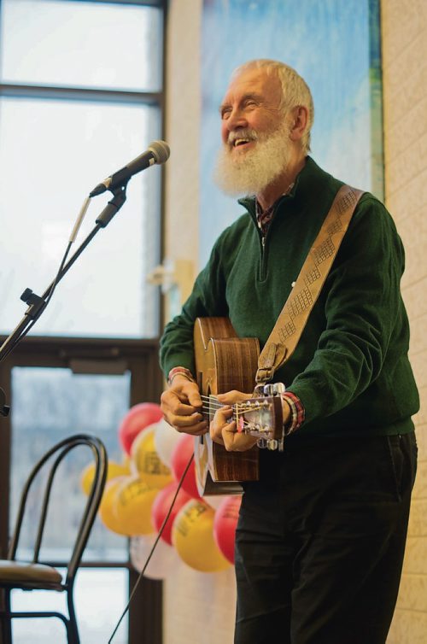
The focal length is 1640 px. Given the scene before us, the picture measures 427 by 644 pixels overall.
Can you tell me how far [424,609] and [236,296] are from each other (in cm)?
92

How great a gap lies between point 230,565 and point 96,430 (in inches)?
126

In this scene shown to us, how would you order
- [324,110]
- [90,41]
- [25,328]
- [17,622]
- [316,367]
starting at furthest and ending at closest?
[90,41] → [17,622] → [324,110] → [25,328] → [316,367]

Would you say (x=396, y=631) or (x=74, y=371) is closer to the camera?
(x=396, y=631)

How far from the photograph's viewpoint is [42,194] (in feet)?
32.3

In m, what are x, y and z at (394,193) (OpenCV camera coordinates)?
(0.47, -0.34, 4.30)

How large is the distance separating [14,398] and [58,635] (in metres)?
1.44

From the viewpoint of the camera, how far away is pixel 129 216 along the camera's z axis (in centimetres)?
1004

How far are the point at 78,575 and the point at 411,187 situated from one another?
532 centimetres

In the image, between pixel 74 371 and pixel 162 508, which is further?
pixel 74 371

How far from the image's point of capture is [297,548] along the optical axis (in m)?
3.03

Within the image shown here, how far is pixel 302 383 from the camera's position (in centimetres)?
272

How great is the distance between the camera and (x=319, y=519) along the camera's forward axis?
2944 mm

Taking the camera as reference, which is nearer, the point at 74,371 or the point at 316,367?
the point at 316,367

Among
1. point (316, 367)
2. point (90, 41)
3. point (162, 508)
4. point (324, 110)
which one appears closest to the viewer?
point (316, 367)

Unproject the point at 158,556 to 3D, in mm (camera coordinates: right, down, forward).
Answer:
(-233, 993, 6967)

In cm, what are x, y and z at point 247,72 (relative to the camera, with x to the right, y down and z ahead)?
(7, -55, 360)

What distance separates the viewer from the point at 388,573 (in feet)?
9.54

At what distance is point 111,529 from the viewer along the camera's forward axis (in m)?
7.41

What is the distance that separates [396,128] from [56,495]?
5222 mm

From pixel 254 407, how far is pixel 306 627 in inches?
19.8

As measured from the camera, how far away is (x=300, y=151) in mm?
3503

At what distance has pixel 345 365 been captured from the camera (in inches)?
108
